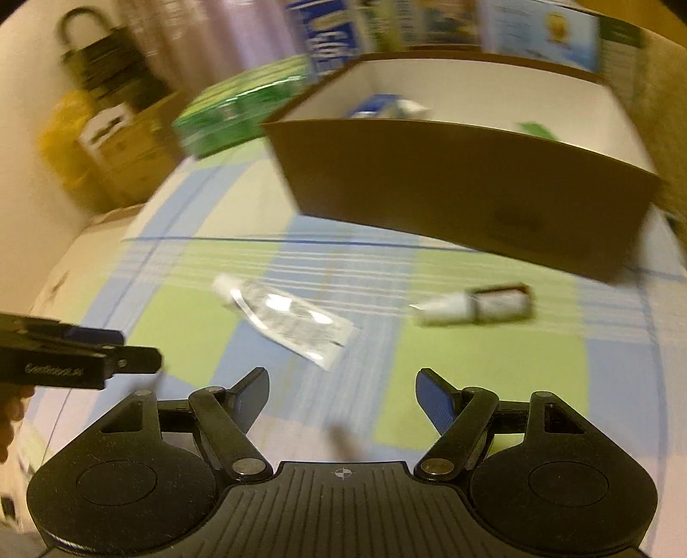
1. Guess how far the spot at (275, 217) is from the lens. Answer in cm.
37.0 centimetres
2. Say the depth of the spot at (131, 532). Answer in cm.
3.3 centimetres
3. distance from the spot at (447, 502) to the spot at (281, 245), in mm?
316 millimetres
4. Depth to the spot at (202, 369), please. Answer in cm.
26.6 centimetres
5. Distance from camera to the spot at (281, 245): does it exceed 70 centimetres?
No
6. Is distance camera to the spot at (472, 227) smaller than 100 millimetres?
No
